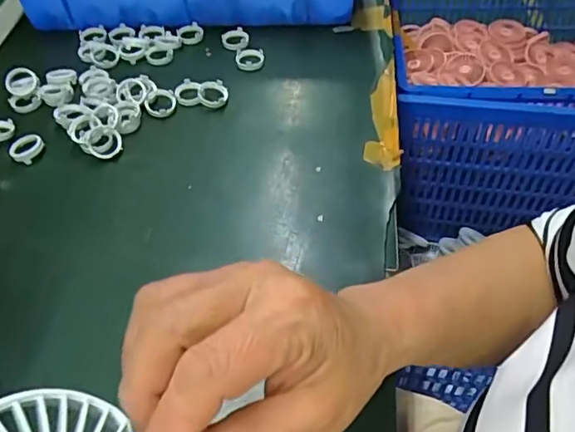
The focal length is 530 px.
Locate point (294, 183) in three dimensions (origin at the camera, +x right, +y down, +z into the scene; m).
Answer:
(0.006, -0.026, 0.419)

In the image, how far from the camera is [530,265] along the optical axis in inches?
13.00

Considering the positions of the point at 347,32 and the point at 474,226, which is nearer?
the point at 347,32

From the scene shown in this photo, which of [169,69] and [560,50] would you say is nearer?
[169,69]

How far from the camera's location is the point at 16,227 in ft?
1.273

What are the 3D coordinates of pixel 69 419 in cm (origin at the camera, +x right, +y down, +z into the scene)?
(-8.2, 7.7, 19.9)

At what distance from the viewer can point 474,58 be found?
1.237 m

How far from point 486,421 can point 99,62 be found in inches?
17.71

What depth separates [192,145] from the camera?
1.466ft

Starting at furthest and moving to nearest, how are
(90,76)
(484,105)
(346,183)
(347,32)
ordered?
1. (484,105)
2. (347,32)
3. (90,76)
4. (346,183)

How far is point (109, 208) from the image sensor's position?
403mm

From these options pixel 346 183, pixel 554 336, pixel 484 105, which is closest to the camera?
pixel 554 336

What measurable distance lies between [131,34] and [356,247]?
33.6 centimetres

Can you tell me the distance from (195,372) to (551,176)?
1071 millimetres

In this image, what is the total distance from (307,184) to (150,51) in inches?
9.05

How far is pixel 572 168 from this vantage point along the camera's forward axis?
1.051m

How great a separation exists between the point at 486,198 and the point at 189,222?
90.9 cm

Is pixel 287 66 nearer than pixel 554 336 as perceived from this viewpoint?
No

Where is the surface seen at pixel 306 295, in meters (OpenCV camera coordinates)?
(0.007, 0.029, 0.190)

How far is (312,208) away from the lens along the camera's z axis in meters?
0.403

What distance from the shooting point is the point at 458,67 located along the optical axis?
47.77 inches

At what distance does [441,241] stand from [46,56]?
0.934m

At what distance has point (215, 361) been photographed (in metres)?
0.171
